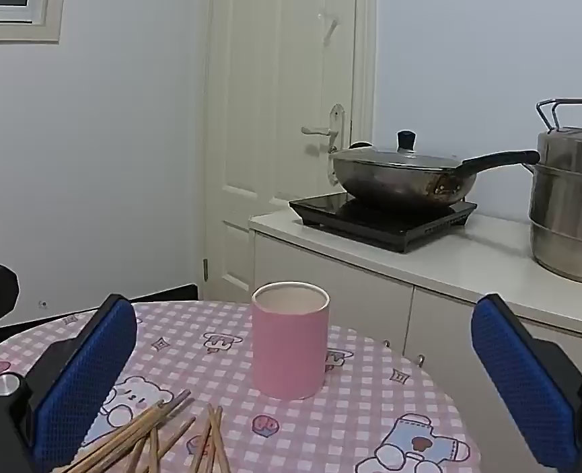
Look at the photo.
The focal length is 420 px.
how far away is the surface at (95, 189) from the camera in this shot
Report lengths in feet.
roughly 5.4 feet

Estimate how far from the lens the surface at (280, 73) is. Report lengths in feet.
roughly 4.7 feet

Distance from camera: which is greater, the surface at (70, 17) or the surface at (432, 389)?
the surface at (70, 17)

